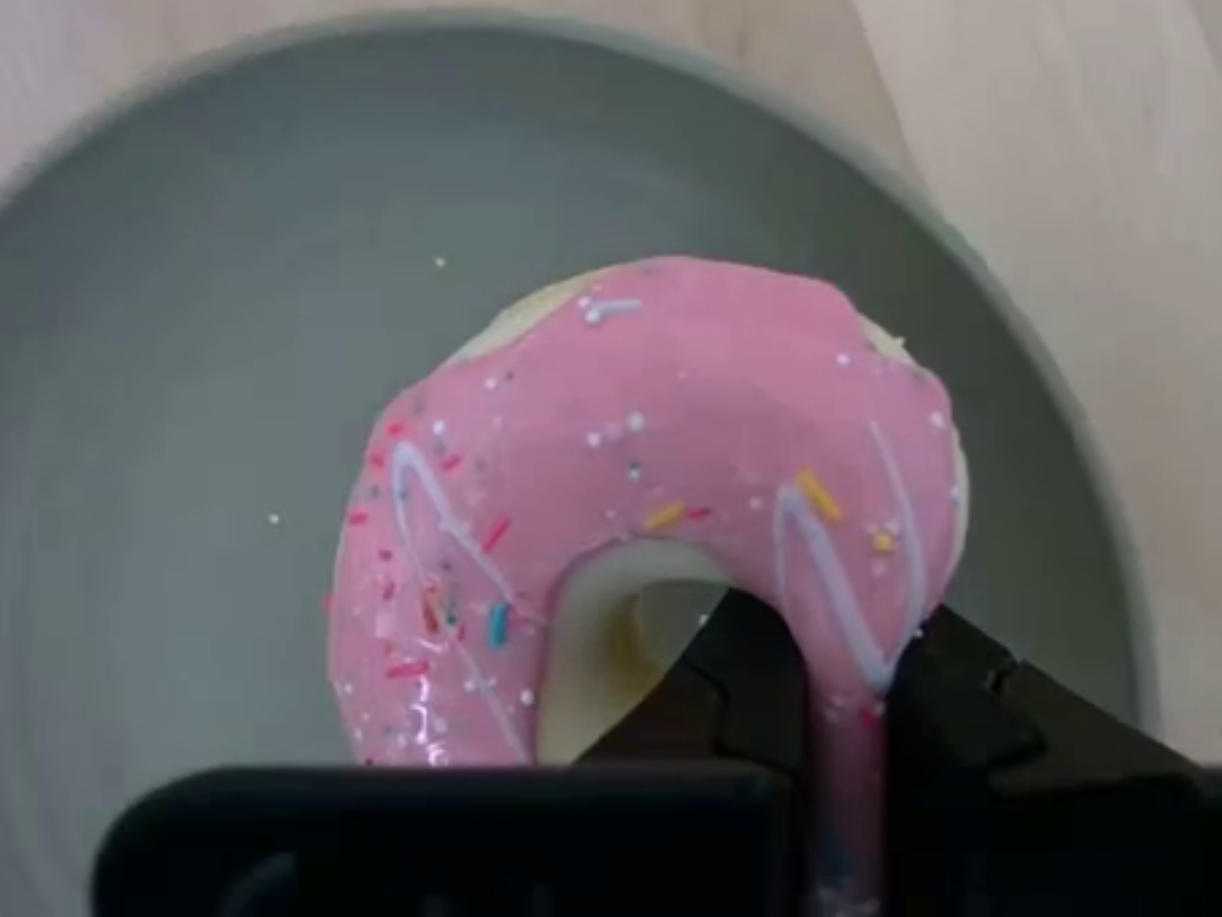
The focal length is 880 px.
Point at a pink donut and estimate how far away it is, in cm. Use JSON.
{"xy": [702, 416], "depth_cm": 8.1}
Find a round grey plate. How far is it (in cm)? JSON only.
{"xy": [192, 306], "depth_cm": 14.4}
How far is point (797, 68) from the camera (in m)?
0.136
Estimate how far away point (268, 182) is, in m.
0.141
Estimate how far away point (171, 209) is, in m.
0.140
